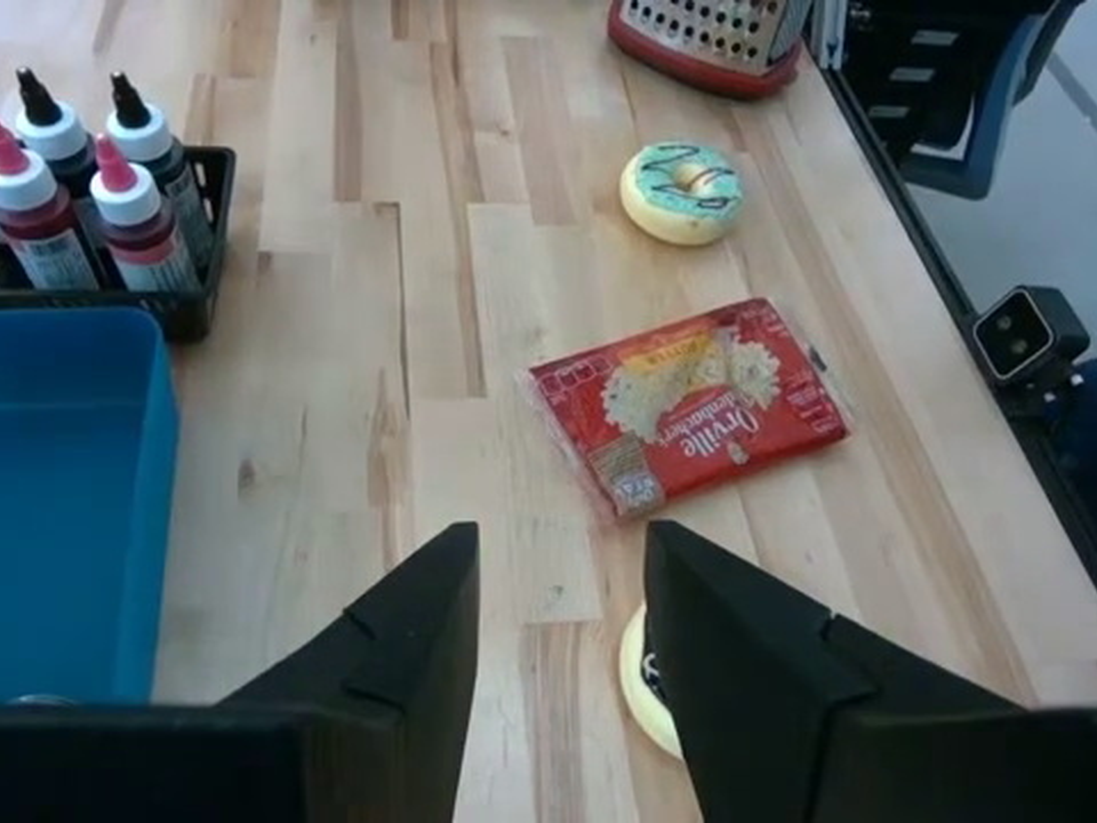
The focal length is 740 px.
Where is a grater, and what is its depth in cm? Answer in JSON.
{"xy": [725, 44], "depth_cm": 55.9}
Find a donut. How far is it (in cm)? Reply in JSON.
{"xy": [679, 179], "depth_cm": 49.3}
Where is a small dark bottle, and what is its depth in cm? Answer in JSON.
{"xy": [151, 147], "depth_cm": 36.0}
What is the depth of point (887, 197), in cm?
54.7
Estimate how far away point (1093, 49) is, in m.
2.322
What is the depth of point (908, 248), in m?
0.520
